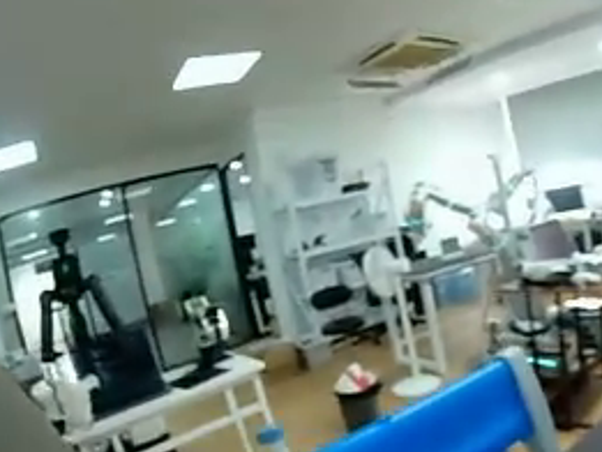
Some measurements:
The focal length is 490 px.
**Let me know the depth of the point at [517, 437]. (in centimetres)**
About 34 centimeters

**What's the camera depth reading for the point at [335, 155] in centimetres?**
About 498 centimeters

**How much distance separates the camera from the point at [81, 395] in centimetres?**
About 151 centimeters

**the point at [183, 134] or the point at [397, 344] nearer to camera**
The point at [397, 344]

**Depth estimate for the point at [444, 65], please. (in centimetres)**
About 474 centimeters

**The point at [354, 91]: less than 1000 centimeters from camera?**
Yes

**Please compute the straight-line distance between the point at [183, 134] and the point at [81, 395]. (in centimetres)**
About 427 centimeters

